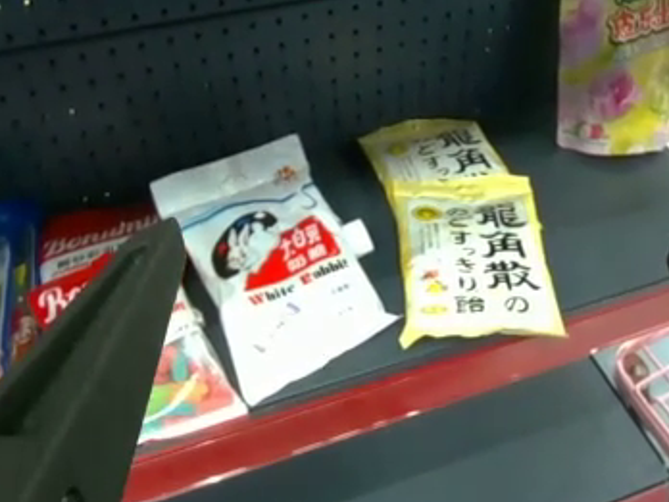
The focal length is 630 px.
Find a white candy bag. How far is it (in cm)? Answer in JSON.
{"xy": [272, 252], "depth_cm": 52.3}
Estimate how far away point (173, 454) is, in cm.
45.6
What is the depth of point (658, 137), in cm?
67.0
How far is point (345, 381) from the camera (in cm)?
49.0
